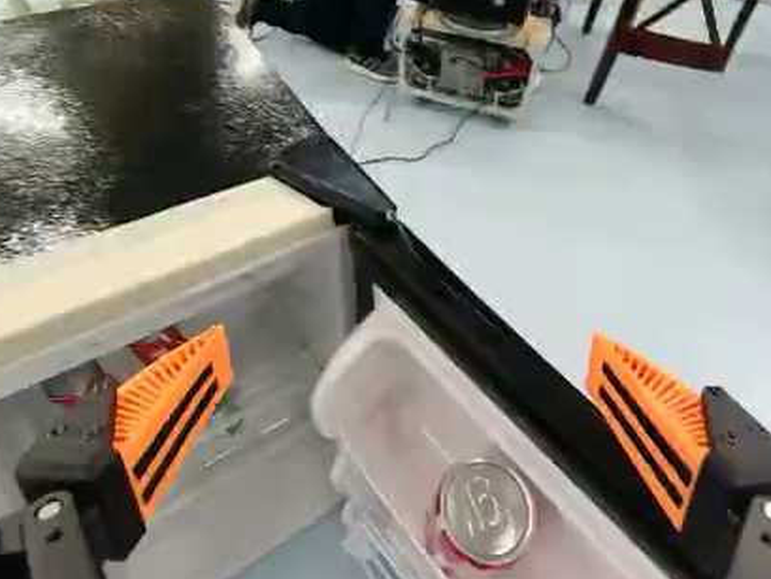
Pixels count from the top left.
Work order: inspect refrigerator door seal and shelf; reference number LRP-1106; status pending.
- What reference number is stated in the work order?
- LRP-1106
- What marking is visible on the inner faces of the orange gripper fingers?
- Two parallel black stripes
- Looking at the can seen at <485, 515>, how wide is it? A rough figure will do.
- 5 centimeters
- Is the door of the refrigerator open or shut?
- The refrigerator door is open.
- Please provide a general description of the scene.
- Two orange and black gripper fingers are positioned in front of an open refrigerator with a dark exterior. A can stands in the door shelf, and a few items are visible inside the compartment. Beyond it, a pale floor holds a piece of equipment with cables and the legs of a dark wooden piece of furniture.
